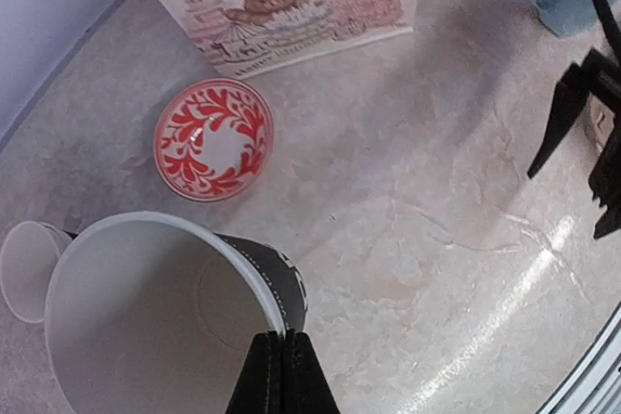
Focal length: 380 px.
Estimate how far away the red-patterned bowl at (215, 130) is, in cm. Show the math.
Real size ≈ 11.3 cm
Edge pixels: (214, 79), (214, 201)
Size in the image = 201 - 79 = 122 px
Depth = focal length * real size / size in the image = 380 * 11.3 / 122 = 35.2 cm
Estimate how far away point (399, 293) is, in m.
0.323
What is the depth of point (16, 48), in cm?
42.8
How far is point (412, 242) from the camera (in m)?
0.331
